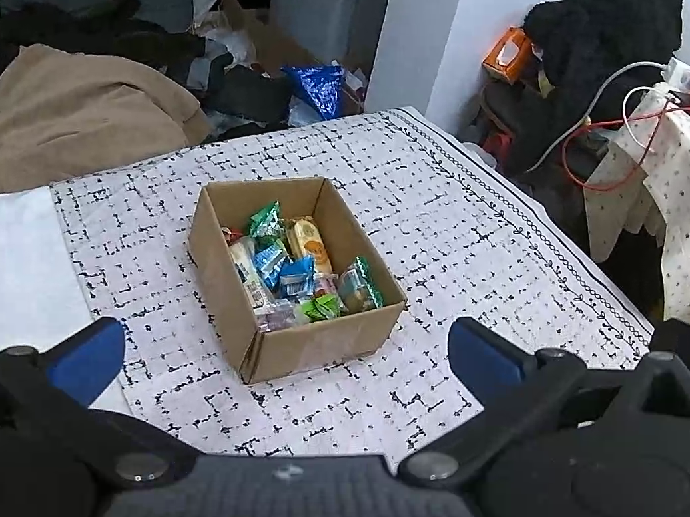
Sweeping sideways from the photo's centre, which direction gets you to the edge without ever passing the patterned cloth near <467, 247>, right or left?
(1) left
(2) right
1
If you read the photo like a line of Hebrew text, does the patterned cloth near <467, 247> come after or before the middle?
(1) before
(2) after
1
